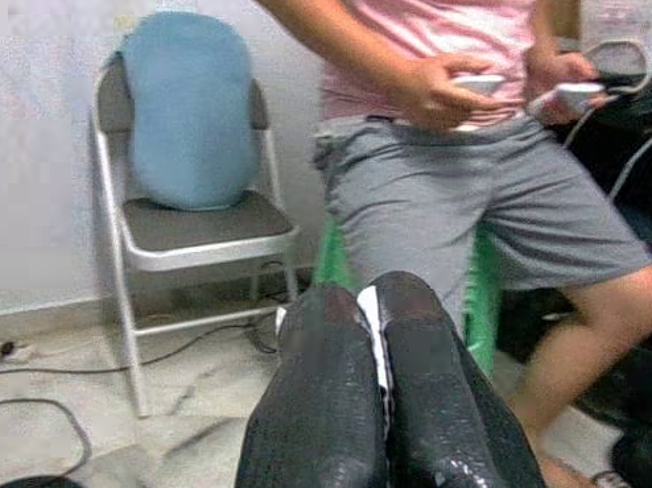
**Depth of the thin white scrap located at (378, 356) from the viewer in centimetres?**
7.4 cm.

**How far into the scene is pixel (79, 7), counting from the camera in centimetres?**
117.4 cm.

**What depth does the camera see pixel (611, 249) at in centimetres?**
81.8 cm.

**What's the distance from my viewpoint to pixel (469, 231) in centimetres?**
79.3 cm.

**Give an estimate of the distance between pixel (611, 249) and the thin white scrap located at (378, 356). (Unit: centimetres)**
85.7 cm.

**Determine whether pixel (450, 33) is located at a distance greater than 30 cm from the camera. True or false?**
True.

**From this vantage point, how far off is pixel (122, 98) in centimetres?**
120.6 cm.

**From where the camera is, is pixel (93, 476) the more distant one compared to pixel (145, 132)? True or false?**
False.

